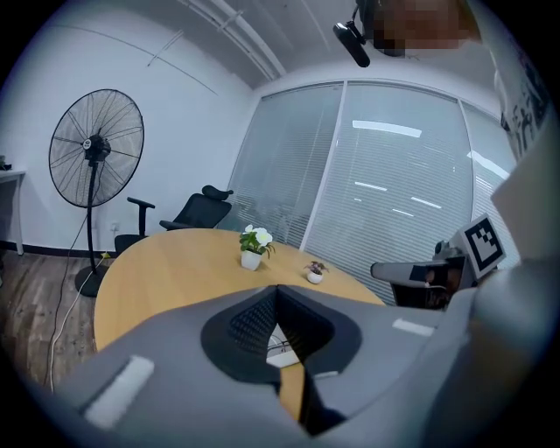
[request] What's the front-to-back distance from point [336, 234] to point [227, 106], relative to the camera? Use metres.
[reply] 0.397 metres.
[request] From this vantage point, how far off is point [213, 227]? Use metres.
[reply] 1.063 metres.
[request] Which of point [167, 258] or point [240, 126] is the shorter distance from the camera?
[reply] Point [167, 258].
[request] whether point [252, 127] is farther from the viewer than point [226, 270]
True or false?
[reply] True.
